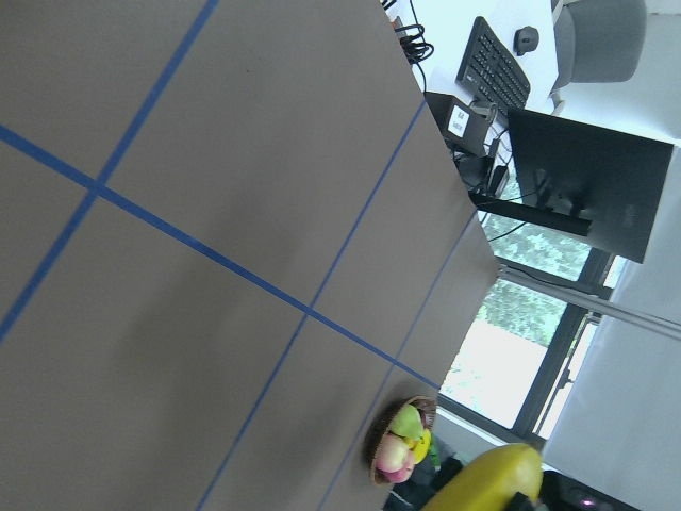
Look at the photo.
Operator: Is the green fruit at pixel (x=405, y=425)'s width under 20 centimetres? Yes or no?
Robot: yes
Operator: Tell me how far into the scene the wicker basket at pixel (x=424, y=404) sits, measured from the camera. Answer in a sentence.
Robot: It's 124.2 centimetres away.
Operator: what depth is the green fruit at pixel (x=405, y=425) at
Tell me briefly.
Robot: Looks like 111.0 centimetres.
